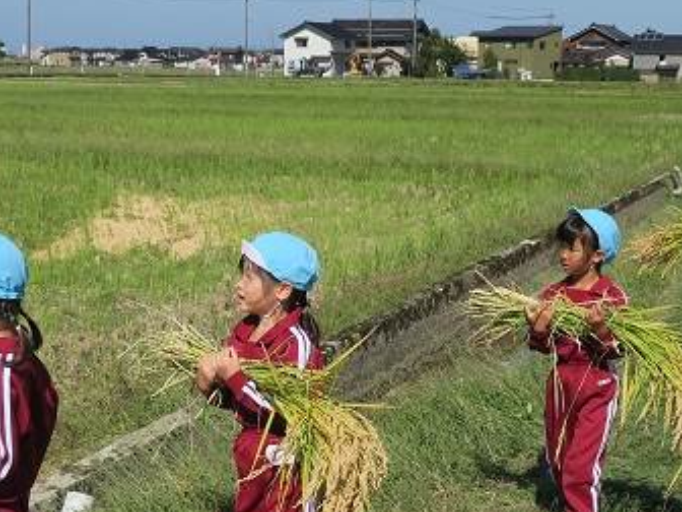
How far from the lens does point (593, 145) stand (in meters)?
22.8

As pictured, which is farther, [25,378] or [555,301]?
[555,301]

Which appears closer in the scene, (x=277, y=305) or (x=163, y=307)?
(x=277, y=305)

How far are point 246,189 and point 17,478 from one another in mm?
12505

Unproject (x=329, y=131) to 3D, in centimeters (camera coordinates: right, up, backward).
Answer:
(-24, 283, -2642)

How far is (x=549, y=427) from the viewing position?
4360 mm

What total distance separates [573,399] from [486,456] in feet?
3.93

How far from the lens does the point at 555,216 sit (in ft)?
39.8

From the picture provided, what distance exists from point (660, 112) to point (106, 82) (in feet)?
126

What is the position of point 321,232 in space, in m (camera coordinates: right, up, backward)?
(-0.19, 0.23, -11.78)

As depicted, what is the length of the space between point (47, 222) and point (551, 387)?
8.89 m

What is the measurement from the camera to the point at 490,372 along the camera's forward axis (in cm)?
669

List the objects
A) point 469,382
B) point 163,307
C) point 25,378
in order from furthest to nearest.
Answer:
point 163,307
point 469,382
point 25,378

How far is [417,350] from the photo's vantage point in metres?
7.56

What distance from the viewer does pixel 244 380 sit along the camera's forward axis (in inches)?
126

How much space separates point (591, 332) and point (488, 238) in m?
6.62

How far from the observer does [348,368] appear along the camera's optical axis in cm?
645

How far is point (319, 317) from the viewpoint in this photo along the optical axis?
7.43m

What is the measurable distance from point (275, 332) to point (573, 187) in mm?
12616

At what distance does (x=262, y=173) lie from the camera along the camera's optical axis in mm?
17202

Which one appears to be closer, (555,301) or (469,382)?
(555,301)

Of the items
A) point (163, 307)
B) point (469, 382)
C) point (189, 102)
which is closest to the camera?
point (469, 382)

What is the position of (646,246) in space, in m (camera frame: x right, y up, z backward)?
(1.82, 0.05, -6.73)
